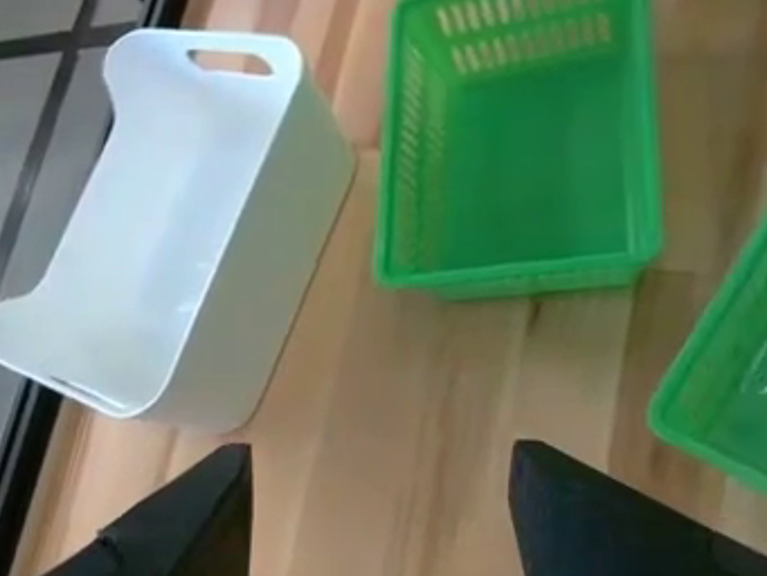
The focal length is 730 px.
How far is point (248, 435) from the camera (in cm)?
38.7
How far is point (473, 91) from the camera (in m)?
0.38
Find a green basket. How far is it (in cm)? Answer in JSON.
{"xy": [522, 140], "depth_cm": 36.1}
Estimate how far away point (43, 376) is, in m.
0.37
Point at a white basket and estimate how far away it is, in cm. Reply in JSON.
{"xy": [147, 331], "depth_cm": 44.1}
